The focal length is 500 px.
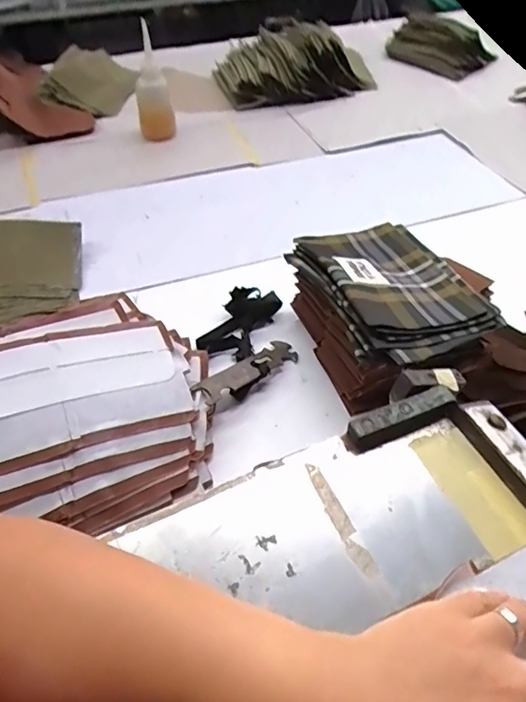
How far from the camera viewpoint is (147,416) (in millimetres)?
459

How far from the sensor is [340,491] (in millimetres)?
323

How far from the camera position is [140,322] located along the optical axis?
52.9 centimetres

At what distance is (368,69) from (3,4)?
0.911 m

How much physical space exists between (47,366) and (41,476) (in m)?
0.104

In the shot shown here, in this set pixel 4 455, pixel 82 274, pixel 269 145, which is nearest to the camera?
pixel 4 455

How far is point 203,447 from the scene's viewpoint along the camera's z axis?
1.547ft

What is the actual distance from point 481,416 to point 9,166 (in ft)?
2.977

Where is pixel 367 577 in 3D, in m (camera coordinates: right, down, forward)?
(0.061, 0.132, 0.291)

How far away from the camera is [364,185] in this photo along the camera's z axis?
0.834 metres

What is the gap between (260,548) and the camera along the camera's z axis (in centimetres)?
30.0

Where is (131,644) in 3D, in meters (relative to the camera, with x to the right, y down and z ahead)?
(-0.056, 0.124, 0.210)

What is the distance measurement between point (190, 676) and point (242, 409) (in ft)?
1.087

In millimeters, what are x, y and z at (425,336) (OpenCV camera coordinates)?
(143, -12, 438)

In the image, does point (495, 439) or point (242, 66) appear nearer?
point (495, 439)

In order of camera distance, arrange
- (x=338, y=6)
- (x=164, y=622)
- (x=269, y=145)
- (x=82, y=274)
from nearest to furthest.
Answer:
(x=164, y=622)
(x=82, y=274)
(x=269, y=145)
(x=338, y=6)

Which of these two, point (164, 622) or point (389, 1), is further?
point (389, 1)

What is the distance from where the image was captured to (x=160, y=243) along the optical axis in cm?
73.9

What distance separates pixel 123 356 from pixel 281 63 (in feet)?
2.349

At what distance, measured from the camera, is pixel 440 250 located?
2.199 ft

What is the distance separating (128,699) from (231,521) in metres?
0.113

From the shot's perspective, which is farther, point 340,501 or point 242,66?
point 242,66

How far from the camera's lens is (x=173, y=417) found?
46.5cm
